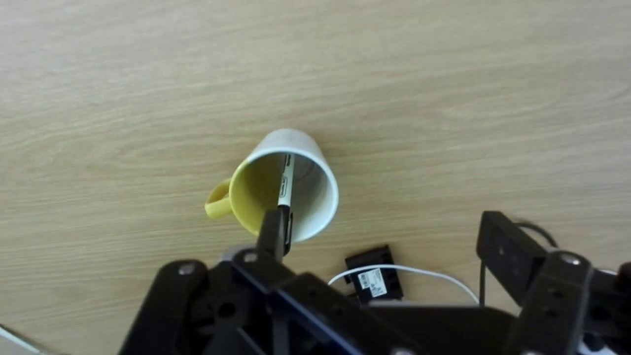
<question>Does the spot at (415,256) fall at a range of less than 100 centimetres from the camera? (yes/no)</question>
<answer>Yes</answer>
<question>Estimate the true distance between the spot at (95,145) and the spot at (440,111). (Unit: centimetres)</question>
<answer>39 centimetres</answer>
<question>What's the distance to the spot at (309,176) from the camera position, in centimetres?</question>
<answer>42 centimetres</answer>
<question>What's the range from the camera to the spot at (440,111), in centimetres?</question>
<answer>40 centimetres</answer>
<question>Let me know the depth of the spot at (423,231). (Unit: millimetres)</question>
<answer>481 millimetres</answer>
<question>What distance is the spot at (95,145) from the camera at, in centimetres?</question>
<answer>42 centimetres</answer>
